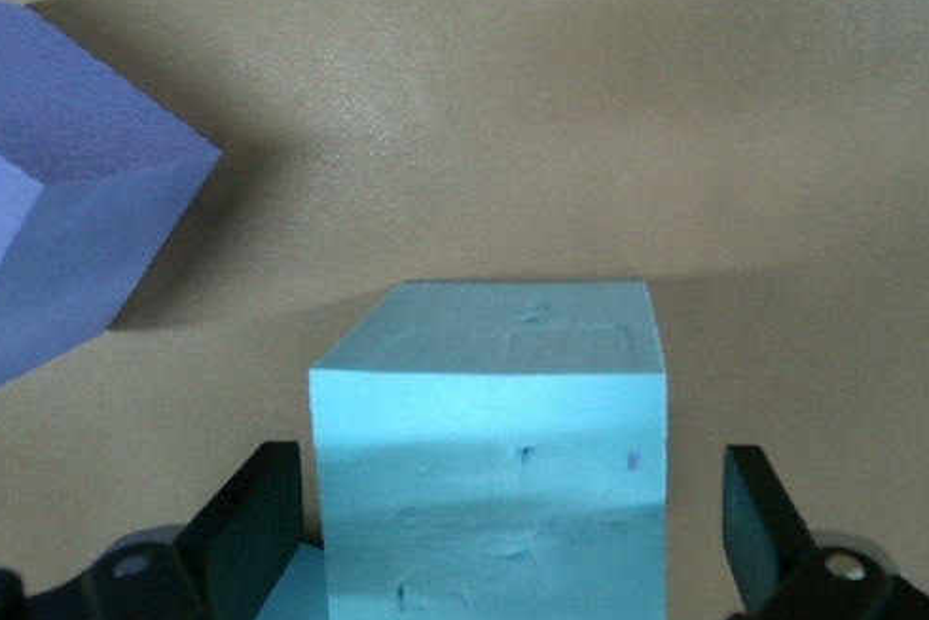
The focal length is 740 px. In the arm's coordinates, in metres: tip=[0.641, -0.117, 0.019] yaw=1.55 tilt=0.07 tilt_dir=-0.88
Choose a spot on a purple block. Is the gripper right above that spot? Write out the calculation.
Purple block: at (72, 173)
Going straight down, the gripper lands at: (511, 486)
Gap right in the picture ≈ -0.076 m
Gap up in the picture ≈ 0.073 m
Picture right, in the arm's axes = (cos(yaw), sin(yaw)) = (cos(1.55), sin(1.55)) = (0.021, 1.000)
Picture up, in the arm's axes = (-sin(yaw), cos(yaw)) = (-1.000, 0.021)
Move = gap right * picture right + gap up * picture up = -0.076 * (0.021, 1.000) + 0.073 * (-1.000, 0.021) = (-0.075, -0.074) m
New position = tip + move = (0.641, -0.117) + (-0.075, -0.074) = (0.566, -0.191) m
Distance to move = sqrt((-0.075)^2 + (-0.074)^2) = 0.105 m
Lined up (within 0.02 m)? 0.105 >= 0.02, so no
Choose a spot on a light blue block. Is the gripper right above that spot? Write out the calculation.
Light blue block: at (490, 414)
Going straight down, the gripper lands at: (511, 486)
Gap right in the picture ≈ 0.001 m
Gap up in the picture ≈ 0.033 m
Picture right, in the arm's axes = (cos(yaw), sin(yaw)) = (cos(1.55), sin(1.55)) = (0.021, 1.000)
Picture up, in the arm's axes = (-sin(yaw), cos(yaw)) = (-1.000, 0.021)
Move = gap right * picture right + gap up * picture up = 0.001 * (0.021, 1.000) + 0.033 * (-1.000, 0.021) = (-0.033, 0.002) m
New position = tip + move = (0.641, -0.117) + (-0.033, 0.002) = (0.608, -0.115) m
Distance to move = sqrt((-0.033)^2 + 0.002^2) = 0.033 m
Lined up (within 0.02 m)? 0.033 >= 0.02, so no
